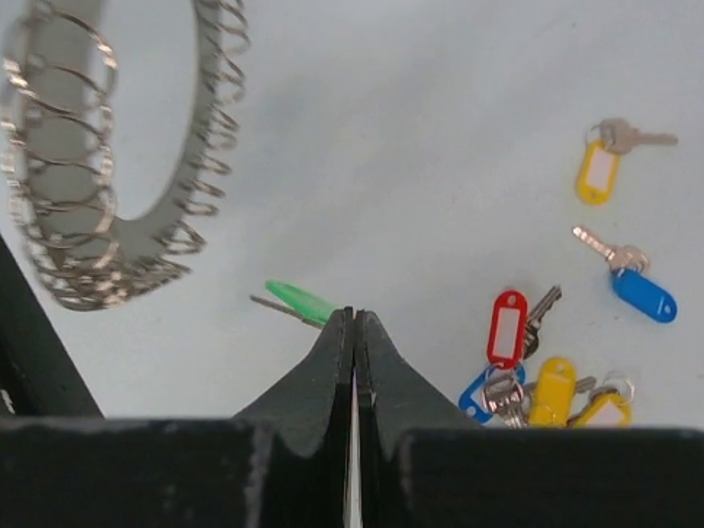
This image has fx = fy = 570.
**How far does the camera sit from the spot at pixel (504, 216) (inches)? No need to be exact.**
14 in.

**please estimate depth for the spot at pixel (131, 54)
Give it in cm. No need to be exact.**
38 cm.

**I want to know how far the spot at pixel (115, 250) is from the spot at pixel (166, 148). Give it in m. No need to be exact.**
0.22 m.

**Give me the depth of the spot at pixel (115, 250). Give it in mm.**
171 mm.

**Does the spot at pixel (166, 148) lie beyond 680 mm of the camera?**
No.

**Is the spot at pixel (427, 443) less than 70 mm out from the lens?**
Yes.

